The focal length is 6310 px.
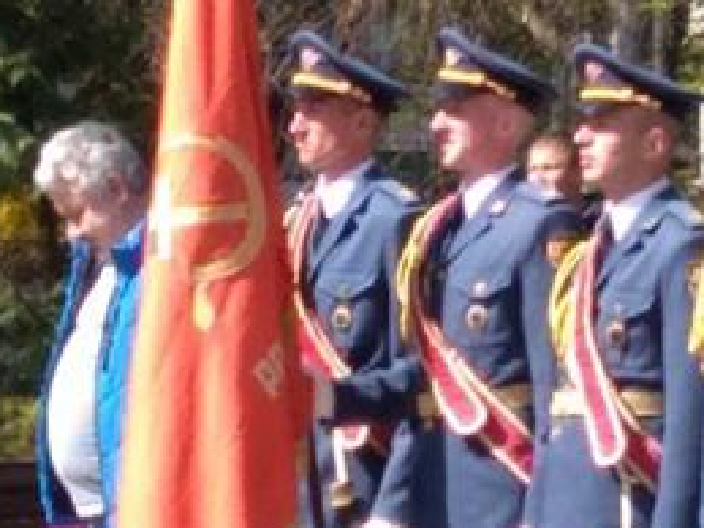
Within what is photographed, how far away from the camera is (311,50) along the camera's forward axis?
47.5ft

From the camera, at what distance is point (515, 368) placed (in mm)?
14078

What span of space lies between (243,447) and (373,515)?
1282 mm

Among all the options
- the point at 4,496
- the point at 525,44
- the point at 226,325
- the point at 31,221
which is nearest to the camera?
the point at 226,325

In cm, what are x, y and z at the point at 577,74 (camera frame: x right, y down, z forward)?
(49, -41, 1375)

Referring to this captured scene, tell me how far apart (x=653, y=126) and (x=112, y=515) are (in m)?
1.47

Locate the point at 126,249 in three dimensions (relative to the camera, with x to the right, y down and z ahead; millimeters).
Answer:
(-506, -34, 14152)

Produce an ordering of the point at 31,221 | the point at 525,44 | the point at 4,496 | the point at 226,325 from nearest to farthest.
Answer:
1. the point at 226,325
2. the point at 4,496
3. the point at 31,221
4. the point at 525,44

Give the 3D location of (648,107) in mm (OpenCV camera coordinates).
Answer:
(631, -333, 13432)

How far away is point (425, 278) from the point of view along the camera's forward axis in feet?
46.6

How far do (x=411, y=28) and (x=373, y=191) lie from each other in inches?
694

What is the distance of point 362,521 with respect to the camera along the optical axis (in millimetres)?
14451

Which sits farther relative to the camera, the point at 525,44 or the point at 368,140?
the point at 525,44

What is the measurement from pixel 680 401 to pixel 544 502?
0.54 m

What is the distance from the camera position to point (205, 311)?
13.0 m

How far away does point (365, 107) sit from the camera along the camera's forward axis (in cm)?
1460

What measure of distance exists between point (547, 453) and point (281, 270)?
86cm

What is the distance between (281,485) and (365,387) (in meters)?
1.10

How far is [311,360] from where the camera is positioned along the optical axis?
1441 centimetres

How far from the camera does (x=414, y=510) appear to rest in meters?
14.2

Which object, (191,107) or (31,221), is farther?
(31,221)

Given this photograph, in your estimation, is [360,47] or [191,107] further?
[360,47]

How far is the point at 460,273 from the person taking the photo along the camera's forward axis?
555 inches
